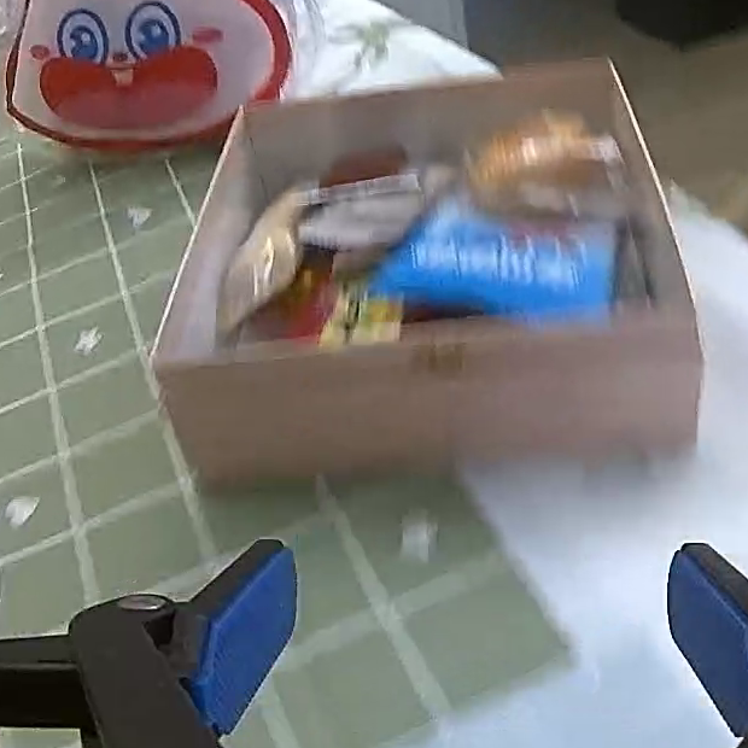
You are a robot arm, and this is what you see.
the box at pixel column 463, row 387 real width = 20.3cm.
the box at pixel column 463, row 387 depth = 31.7cm.
